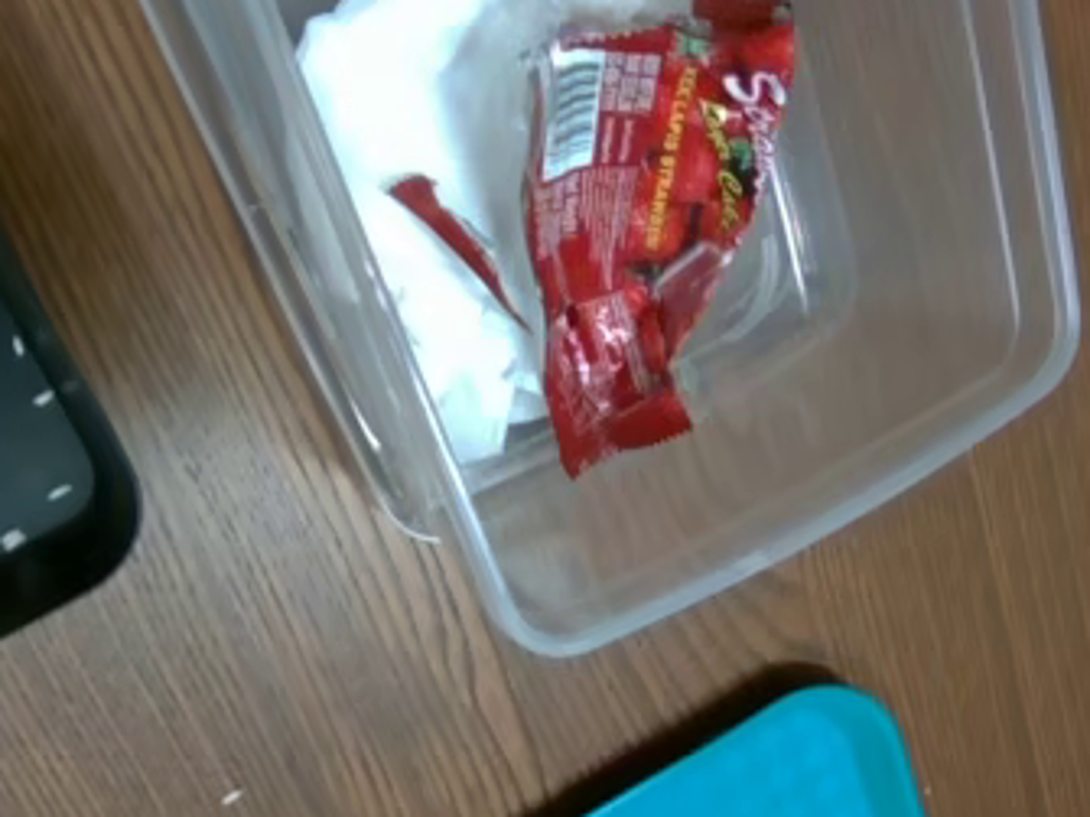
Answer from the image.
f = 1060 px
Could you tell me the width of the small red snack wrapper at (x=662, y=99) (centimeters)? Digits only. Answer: 5.9
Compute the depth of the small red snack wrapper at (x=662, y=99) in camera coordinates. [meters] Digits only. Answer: 0.267
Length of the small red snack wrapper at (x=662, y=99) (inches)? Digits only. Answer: 4.4
